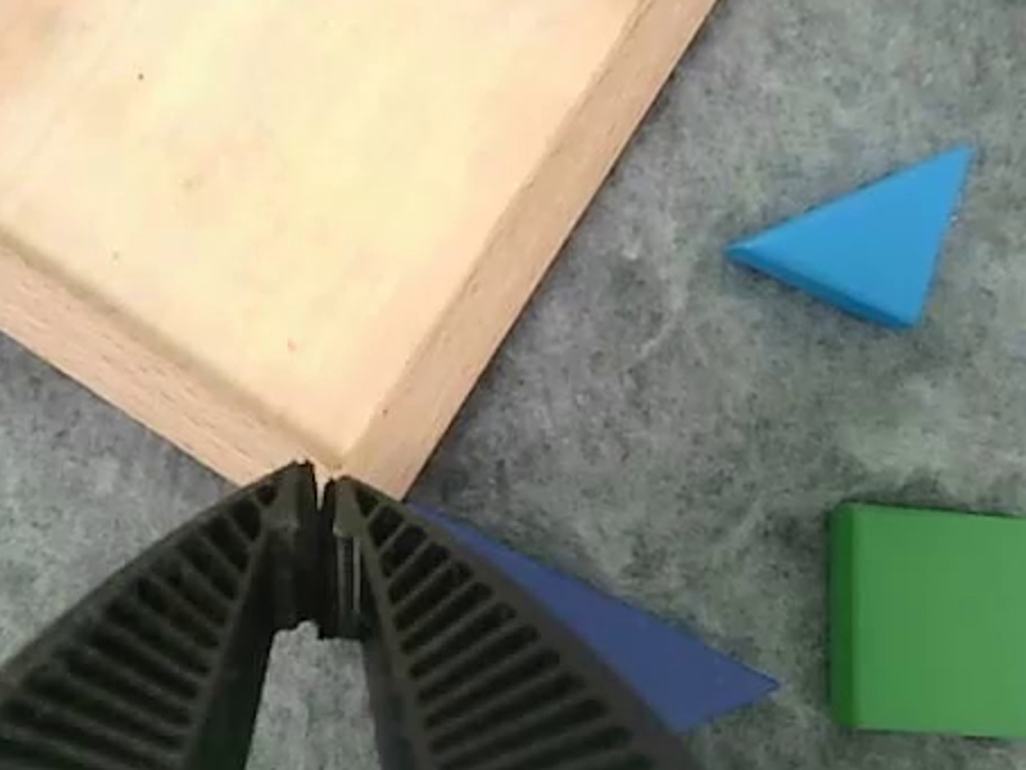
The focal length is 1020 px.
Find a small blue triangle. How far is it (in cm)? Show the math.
Location: (866, 238)
Endpoints: (845, 195), (903, 326)
Apparent span = sqrt((903 - 845)^2 + (326 - 195)^2) = 143 px
True span ≈ 2.4 cm
Depth = focal length * true span / apparent span = 1020 * 2.4 / 143 = 17.1 cm
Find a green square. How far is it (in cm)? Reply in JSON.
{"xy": [941, 614], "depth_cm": 16.3}
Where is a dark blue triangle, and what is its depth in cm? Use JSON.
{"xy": [630, 644], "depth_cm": 15.6}
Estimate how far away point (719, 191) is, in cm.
17.5
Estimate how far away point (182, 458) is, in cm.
15.5
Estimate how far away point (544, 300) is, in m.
0.17
